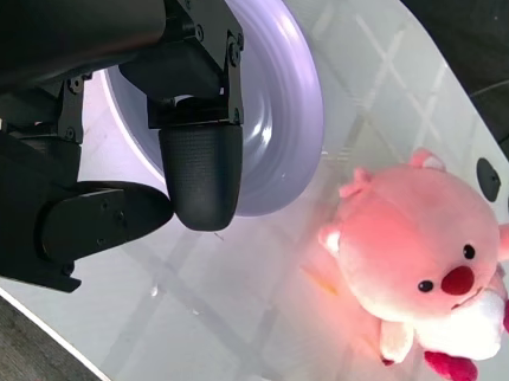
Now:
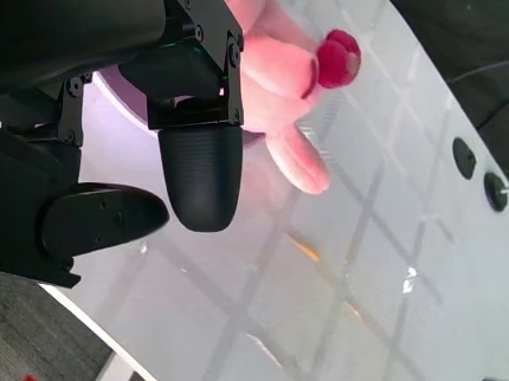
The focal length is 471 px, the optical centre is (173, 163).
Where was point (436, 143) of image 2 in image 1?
[459, 165]
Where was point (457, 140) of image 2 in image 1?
[481, 160]
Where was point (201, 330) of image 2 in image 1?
[213, 375]
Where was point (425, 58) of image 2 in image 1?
[449, 75]
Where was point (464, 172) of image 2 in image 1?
[488, 194]
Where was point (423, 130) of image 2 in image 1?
[445, 152]
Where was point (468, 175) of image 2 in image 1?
[492, 198]
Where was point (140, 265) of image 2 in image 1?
[151, 309]
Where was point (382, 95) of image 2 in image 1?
[405, 116]
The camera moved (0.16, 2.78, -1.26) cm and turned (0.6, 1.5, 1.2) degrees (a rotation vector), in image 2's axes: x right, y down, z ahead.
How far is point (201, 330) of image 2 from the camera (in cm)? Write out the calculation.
Same point in image 1: (213, 375)
Lens distortion: small
With the camera's turn undone = (213, 375) rotated by (-0.6, -1.5, -1.2) degrees = (205, 380)
Parallax in y = 380 - 330 = 50 px
Pixels from centre = 380 - 163 = 217 px
Depth = (focal length * move down - pixels from centre * move ahead) / parallax = (471 * 2.78 - 217 * (-1.26)) / 50 = (1309.38 - (-273.42)) / 50 = 1582.8 / 50 = 31.7 cm
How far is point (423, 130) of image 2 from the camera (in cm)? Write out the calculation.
Same point in image 1: (445, 152)
Lens distortion: small
With the camera's turn undone = (445, 152) rotated by (-0.6, -1.5, -1.2) degrees = (429, 152)
Parallax in y = 152 - 130 = 22 px
Pixels from centre = 152 - 163 = -11 px
Depth = (focal length * move down - pixels from centre * move ahead) / parallax = (471 * 2.78 - (-11) * (-1.26)) / 22 = (1309.38 - 13.86) / 22 = 1295.52 / 22 = 58.9 cm
